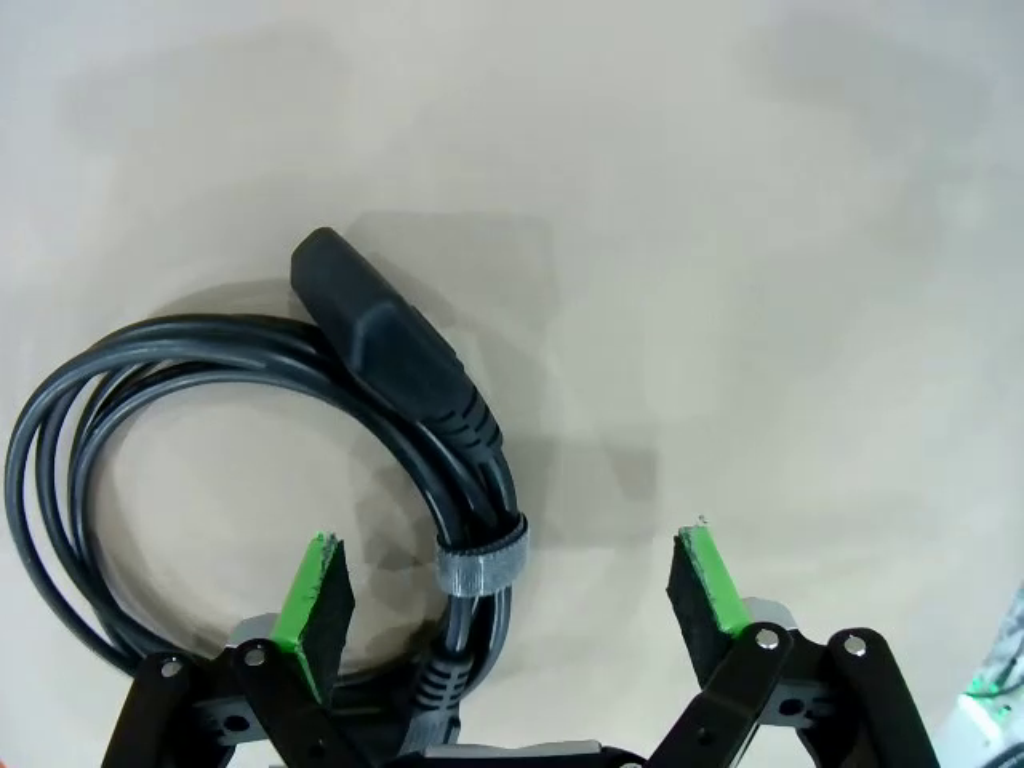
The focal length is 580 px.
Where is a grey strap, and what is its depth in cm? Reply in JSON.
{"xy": [482, 559], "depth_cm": 13.1}
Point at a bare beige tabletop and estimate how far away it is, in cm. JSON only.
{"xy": [768, 242], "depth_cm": 13.4}
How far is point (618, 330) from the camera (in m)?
0.140
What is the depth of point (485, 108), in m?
0.120
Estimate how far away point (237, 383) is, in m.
0.131
